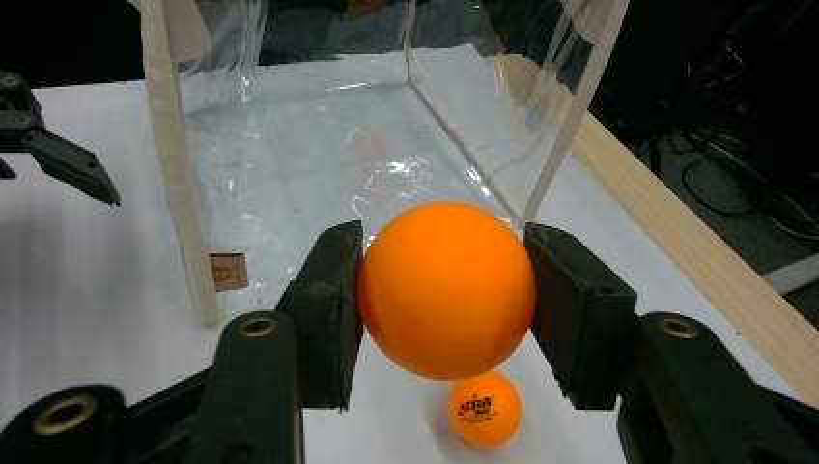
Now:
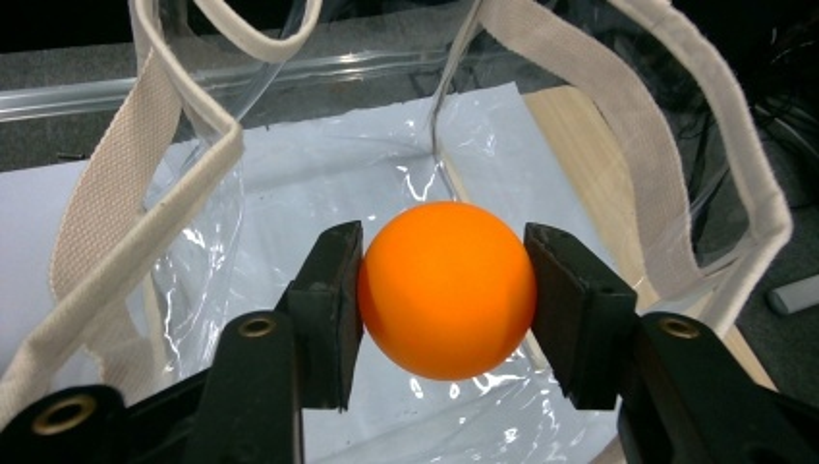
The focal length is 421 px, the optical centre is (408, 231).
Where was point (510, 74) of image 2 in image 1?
[465, 36]
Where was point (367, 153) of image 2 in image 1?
[353, 83]
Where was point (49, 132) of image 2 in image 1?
hidden
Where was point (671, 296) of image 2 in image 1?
[597, 31]
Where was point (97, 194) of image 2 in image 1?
out of view
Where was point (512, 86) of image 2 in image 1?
[471, 47]
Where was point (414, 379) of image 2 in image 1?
hidden
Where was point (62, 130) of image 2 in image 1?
hidden
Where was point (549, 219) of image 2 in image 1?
[513, 127]
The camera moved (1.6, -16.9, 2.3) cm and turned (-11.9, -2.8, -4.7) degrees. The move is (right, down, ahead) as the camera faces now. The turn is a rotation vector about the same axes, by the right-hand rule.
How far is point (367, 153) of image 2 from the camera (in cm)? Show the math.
In image 1: (353, 83)
Lens distortion: small
Without the rotation = (353, 83) rotated by (11.9, 2.8, 4.7) degrees = (387, -27)
Parallax in y = -27 - 153 = -180 px
Pixels from centre = -27 - 231 = -258 px
Depth = (focal length * move down - pixels from centre * move ahead) / parallax = (421 * (-16.9) - (-258) * 2.3) / (-180) = (-7114.9 - (-593.4)) / (-180) = -6521.5 / (-180) = 36.2 cm
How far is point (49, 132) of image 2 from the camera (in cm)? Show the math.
In image 1: hidden, so can't triangulate
Depth by eye: about 103.1 cm
